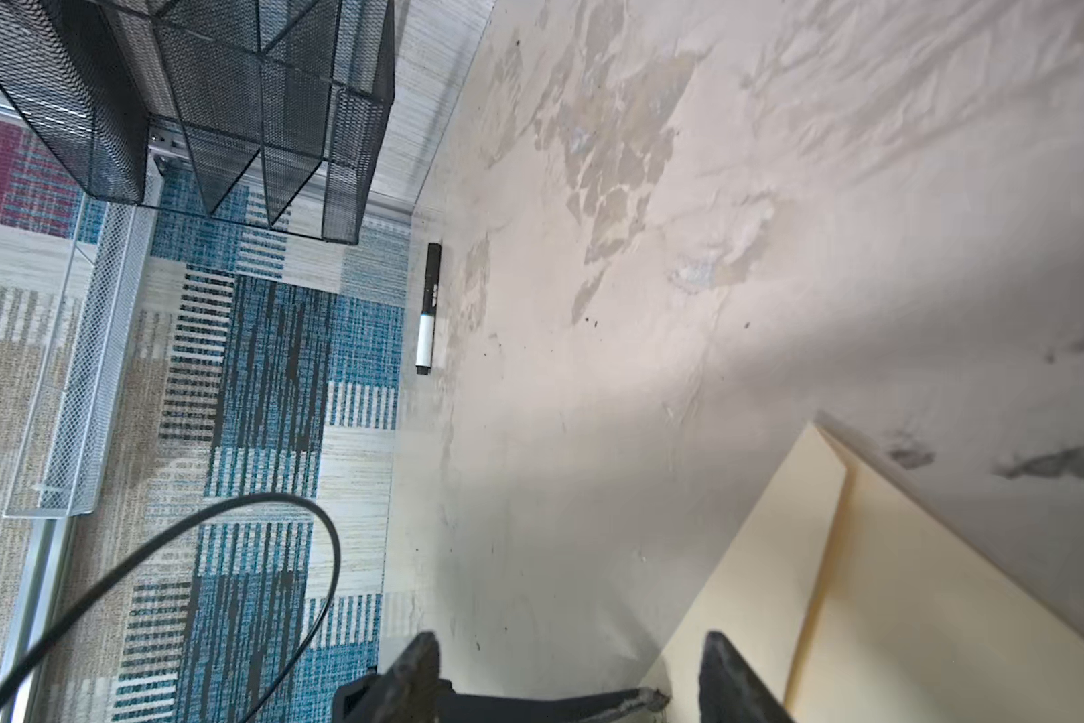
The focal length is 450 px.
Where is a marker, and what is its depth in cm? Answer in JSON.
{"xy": [436, 246], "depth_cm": 53.8}
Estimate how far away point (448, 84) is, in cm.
57.3
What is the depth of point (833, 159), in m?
0.12
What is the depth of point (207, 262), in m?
0.70
